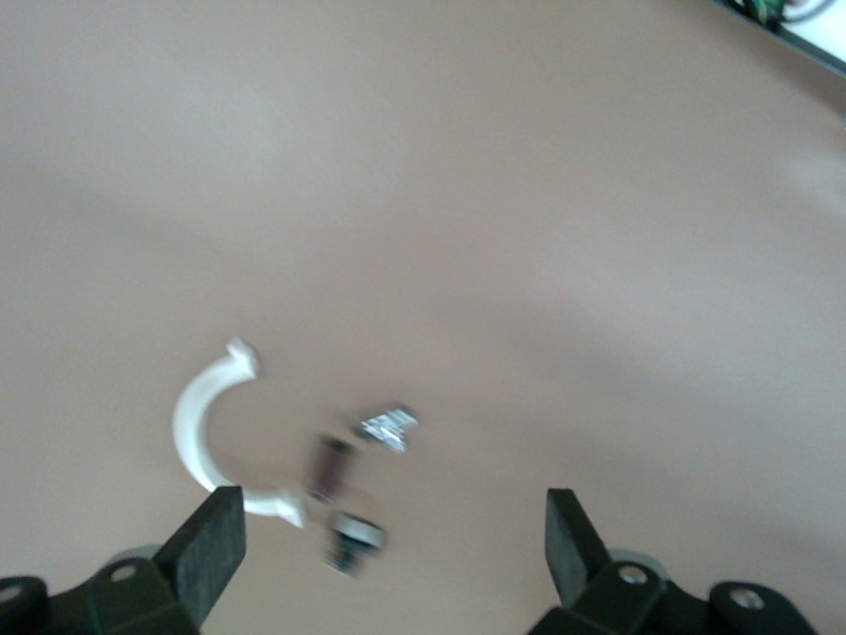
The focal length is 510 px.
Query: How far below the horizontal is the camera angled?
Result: 80 deg.
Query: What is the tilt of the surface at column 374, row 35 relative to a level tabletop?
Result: 0 deg.
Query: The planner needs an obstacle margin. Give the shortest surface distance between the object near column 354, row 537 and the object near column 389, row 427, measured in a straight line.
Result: 3.4 inches.
